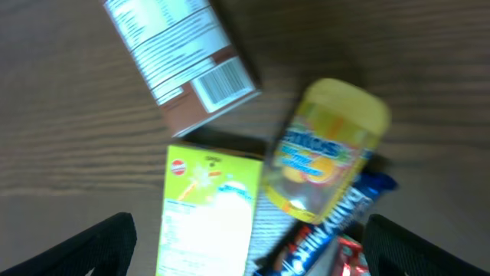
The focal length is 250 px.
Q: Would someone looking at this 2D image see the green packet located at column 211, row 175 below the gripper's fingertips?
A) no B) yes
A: A)
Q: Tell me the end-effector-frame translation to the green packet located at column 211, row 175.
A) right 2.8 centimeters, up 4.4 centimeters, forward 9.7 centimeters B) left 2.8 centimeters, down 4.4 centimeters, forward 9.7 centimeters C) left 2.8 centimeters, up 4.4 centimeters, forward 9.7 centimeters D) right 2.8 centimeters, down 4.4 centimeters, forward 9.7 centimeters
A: B)
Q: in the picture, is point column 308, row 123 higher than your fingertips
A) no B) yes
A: B)
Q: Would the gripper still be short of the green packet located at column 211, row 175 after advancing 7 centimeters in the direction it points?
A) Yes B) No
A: A)
